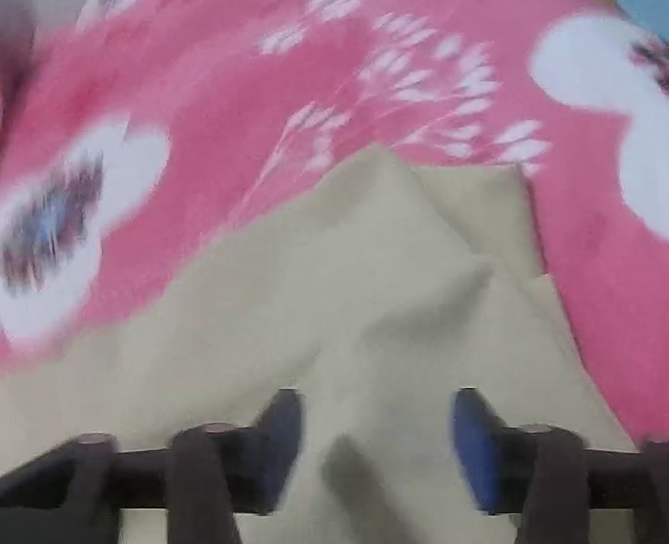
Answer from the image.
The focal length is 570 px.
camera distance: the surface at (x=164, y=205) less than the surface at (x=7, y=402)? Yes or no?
No.

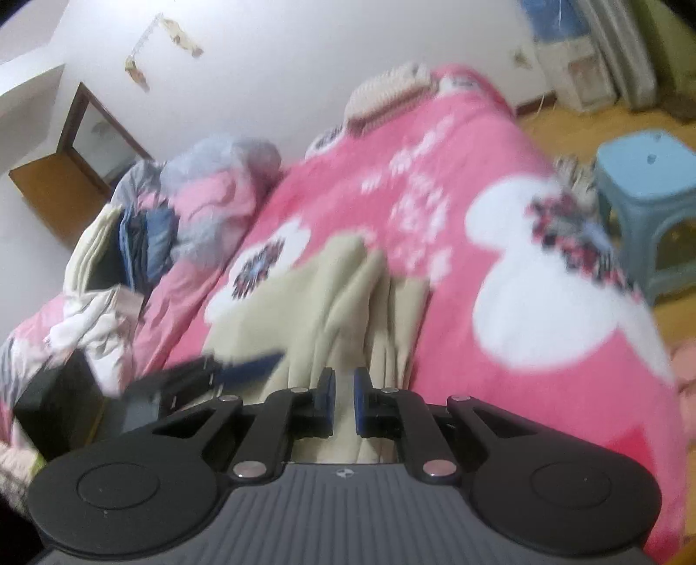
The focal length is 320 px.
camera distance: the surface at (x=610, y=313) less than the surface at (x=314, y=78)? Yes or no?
Yes.

